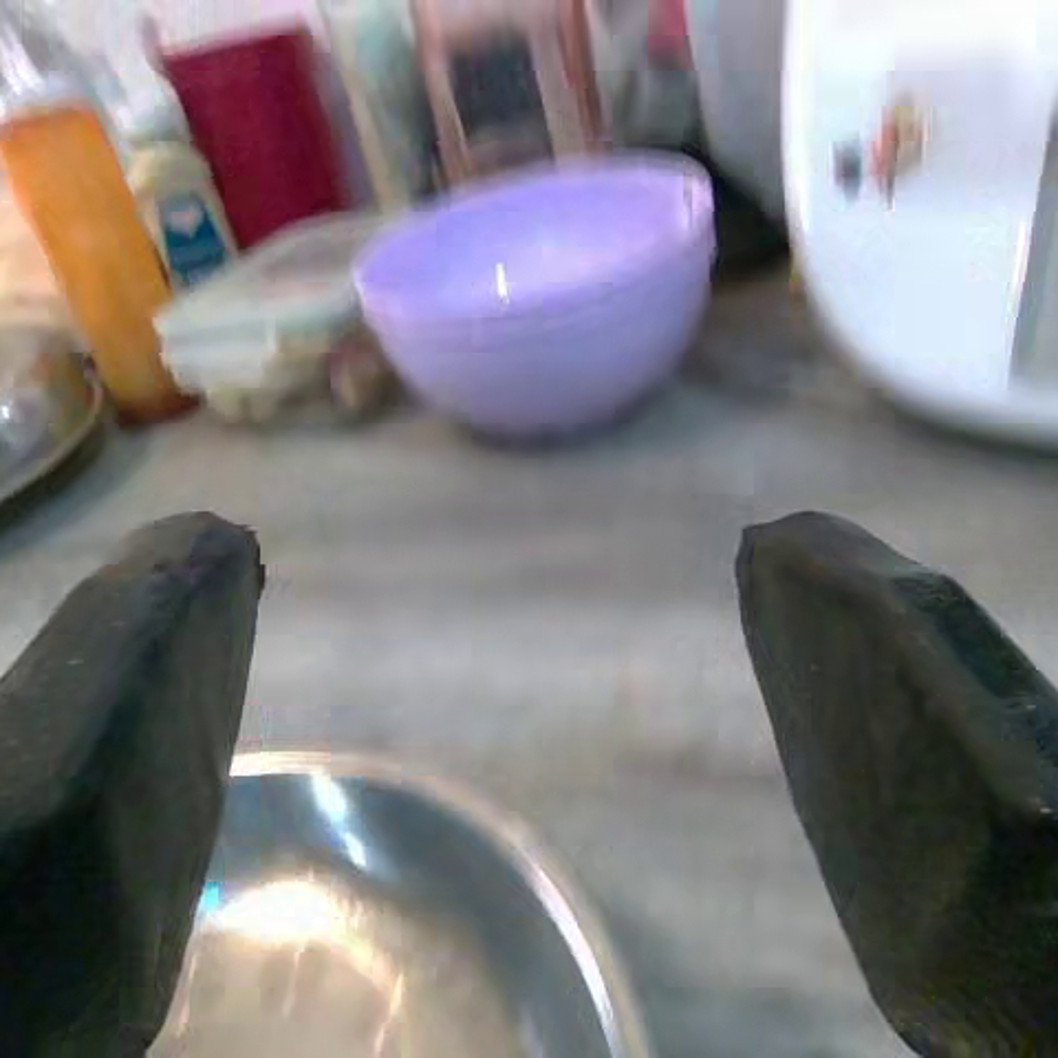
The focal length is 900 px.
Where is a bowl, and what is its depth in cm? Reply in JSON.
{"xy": [538, 243], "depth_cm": 36.7}
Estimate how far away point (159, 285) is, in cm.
43.7
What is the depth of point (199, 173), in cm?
55.3
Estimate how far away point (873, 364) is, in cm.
26.6
